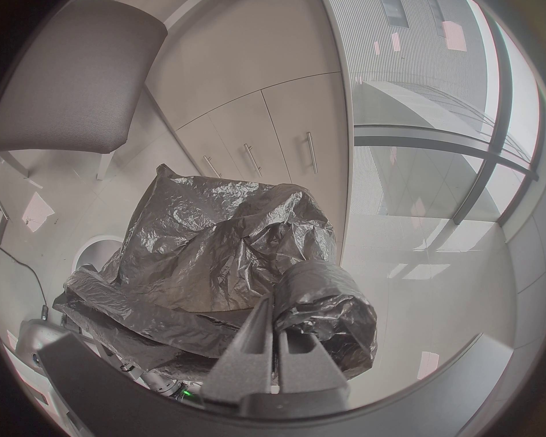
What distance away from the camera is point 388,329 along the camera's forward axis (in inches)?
28.22

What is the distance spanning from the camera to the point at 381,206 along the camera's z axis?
3.890 ft

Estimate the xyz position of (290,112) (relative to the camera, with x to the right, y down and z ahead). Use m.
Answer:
(0.052, -0.308, 0.376)

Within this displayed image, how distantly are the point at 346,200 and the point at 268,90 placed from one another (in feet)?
1.581

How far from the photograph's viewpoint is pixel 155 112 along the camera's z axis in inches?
19.70

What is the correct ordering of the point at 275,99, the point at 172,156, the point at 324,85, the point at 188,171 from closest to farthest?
the point at 324,85 → the point at 275,99 → the point at 172,156 → the point at 188,171

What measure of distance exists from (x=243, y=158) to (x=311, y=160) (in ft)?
0.883

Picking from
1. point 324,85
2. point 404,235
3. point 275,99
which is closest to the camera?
point 324,85

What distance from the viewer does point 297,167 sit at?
20.75 inches

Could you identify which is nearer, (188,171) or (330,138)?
(330,138)

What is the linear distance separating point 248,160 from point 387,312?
4.319ft

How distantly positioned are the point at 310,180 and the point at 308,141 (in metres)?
0.158

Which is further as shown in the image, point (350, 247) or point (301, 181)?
point (350, 247)

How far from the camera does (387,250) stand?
1.058 metres

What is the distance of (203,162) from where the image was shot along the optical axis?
651 mm

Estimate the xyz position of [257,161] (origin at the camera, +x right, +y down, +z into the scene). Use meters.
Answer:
(-0.062, -0.225, 0.561)

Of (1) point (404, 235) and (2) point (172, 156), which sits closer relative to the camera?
(2) point (172, 156)

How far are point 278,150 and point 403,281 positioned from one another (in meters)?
1.282

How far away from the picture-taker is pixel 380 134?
65.7 cm

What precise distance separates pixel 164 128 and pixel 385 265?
1724 mm

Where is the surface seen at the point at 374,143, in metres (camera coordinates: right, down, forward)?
(0.586, -0.431, 0.694)

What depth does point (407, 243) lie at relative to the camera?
1011mm
